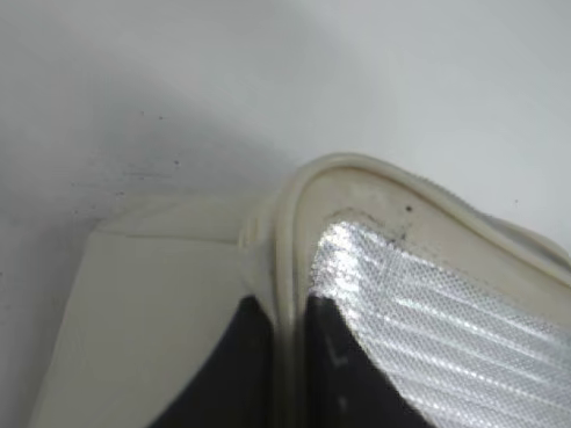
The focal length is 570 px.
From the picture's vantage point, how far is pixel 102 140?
0.256 meters

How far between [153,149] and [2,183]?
6.5 cm

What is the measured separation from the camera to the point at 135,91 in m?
0.265

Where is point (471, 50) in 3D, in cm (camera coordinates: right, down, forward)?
(11.5, -10.1, 35.3)

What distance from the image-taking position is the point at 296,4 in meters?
0.307

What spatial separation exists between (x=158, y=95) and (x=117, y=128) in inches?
1.00

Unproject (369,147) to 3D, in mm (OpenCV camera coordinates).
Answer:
(46, -36, 313)

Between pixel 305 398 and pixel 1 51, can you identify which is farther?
pixel 1 51

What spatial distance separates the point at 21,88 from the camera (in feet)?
0.806

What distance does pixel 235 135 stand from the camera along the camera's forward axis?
0.926ft

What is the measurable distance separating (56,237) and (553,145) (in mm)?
301

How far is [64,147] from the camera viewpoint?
24.9 cm

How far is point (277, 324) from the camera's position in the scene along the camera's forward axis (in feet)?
0.360

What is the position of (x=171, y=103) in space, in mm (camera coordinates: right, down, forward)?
(-55, -53, 271)

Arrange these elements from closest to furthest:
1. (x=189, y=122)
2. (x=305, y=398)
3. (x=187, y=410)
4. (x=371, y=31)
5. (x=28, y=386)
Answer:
(x=187, y=410)
(x=305, y=398)
(x=28, y=386)
(x=189, y=122)
(x=371, y=31)

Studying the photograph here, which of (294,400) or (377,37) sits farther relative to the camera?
(377,37)

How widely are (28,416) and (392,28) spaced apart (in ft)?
0.886

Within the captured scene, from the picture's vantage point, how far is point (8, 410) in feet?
0.748

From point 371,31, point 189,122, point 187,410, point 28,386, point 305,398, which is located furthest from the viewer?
point 371,31

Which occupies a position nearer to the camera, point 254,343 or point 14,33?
point 254,343

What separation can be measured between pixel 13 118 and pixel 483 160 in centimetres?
25.5

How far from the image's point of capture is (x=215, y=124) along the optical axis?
0.279 m

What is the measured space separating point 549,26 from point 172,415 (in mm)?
393
